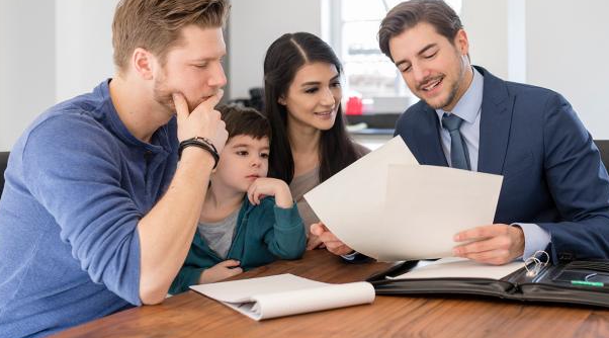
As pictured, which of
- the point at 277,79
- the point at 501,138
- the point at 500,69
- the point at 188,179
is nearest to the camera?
the point at 188,179

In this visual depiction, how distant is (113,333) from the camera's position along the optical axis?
107cm

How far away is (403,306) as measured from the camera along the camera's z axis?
3.93ft

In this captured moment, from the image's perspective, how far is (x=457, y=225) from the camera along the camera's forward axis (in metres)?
1.31

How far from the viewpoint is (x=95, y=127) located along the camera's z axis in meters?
1.36

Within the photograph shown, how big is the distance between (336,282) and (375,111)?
4.31m

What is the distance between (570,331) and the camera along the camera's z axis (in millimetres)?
1026

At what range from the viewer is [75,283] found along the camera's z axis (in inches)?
53.3

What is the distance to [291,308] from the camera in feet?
3.74

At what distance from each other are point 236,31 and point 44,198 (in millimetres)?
5074

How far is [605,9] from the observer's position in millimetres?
4591

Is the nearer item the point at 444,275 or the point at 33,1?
the point at 444,275

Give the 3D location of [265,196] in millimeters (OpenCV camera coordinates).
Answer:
(-94, 68, 1843)

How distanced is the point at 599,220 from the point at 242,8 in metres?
4.88

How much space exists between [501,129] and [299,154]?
646mm

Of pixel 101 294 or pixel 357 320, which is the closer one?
pixel 357 320

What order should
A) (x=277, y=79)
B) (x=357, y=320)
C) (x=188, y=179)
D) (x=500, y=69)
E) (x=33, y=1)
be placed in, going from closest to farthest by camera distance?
(x=357, y=320) < (x=188, y=179) < (x=277, y=79) < (x=500, y=69) < (x=33, y=1)

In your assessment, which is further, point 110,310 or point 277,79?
point 277,79

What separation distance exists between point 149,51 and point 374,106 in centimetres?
431

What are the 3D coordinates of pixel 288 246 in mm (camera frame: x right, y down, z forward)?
(-35, 172, 1679)

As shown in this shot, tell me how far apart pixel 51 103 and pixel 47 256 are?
2.45 m

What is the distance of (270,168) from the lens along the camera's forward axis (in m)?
2.14

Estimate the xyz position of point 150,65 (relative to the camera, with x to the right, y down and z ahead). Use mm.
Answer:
(-290, -195, 1441)
